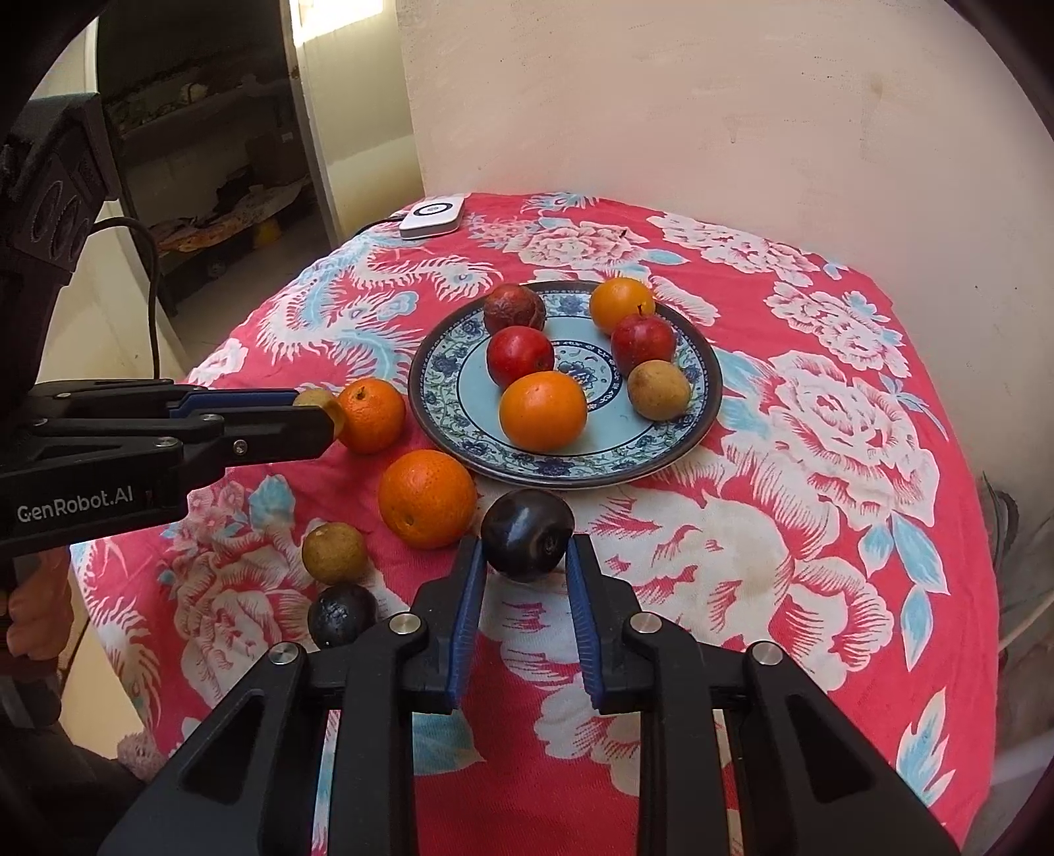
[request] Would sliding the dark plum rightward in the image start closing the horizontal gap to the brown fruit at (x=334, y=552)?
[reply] no
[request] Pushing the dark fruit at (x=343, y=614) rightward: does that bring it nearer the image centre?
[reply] yes
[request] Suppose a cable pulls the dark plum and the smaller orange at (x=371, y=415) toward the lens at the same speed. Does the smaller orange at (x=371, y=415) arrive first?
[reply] no
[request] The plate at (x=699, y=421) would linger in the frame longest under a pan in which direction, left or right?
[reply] right
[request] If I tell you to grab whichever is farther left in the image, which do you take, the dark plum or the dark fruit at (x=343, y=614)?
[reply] the dark fruit
